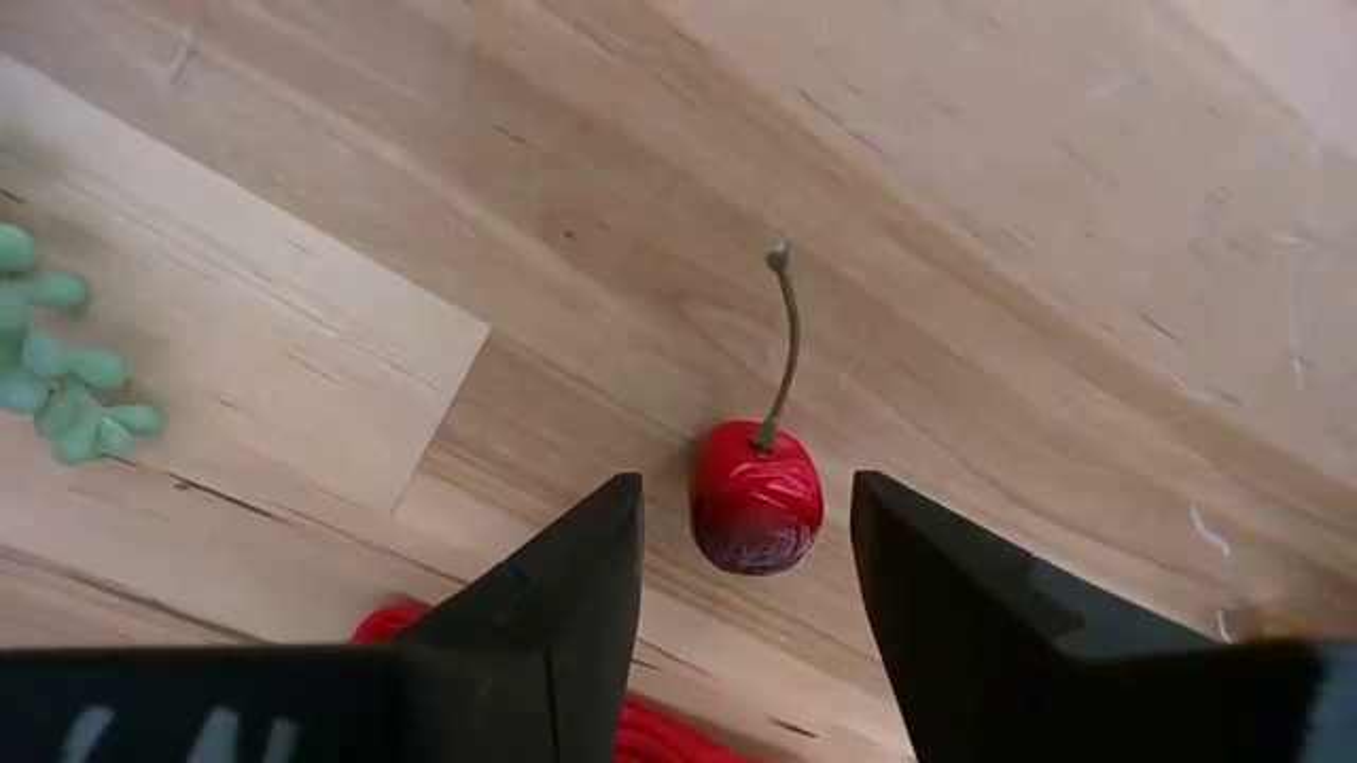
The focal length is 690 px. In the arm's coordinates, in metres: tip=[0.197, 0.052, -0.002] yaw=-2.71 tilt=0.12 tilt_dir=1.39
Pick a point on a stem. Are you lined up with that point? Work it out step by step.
Stem: at (779, 257)
Where the gripper would land: (759, 500)
Gap right in the image: about 0.002 m
Gap up in the image: about 0.037 m
Image right, in the arm's axes = (cos(yaw), sin(yaw)) = (cos(-2.71), sin(-2.71)) = (-0.908, -0.418)
Image up, in the arm's axes = (-sin(yaw), cos(yaw)) = (0.418, -0.908)
Move = gap right * image right + gap up * image up = 0.002 * (-0.908, -0.418) + 0.037 * (0.418, -0.908) = (0.014, -0.034) m
Target = tip + move = (0.197, 0.052) + (0.014, -0.034) = (0.211, 0.018) m
Length of the move = sqrt(0.014^2 + (-0.034)^2) = 0.037 m
Lined up (within 0.02 m)? 0.037 >= 0.02, so no
